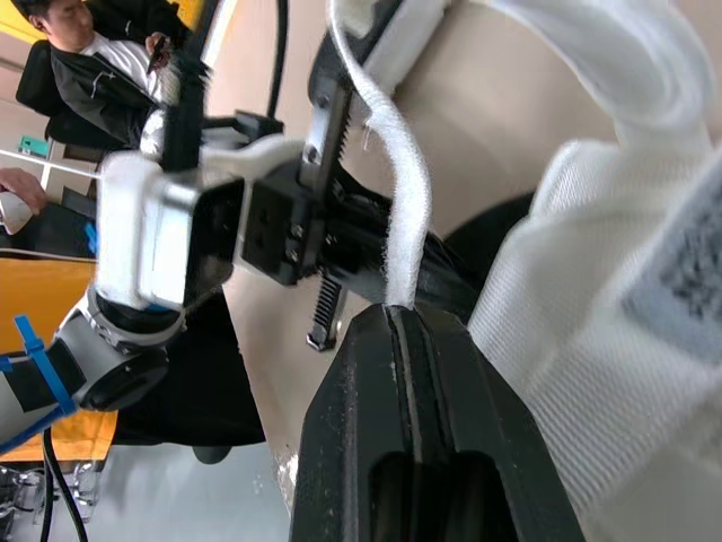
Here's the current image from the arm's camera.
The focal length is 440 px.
Prompt: quick check: the spot at x=637, y=357 or the spot at x=401, y=130 closer to cam?
Response: The spot at x=637, y=357.

Prompt: quick check: the spot at x=293, y=358 or the spot at x=364, y=237 closer to cam?
Response: The spot at x=364, y=237.

Prompt: quick check: the spot at x=605, y=454 or the spot at x=584, y=177 closer to cam?
Response: The spot at x=605, y=454.

Prompt: Estimate the distance from the camera to the spot at x=103, y=305. Use meters.
Response: 0.280 m.

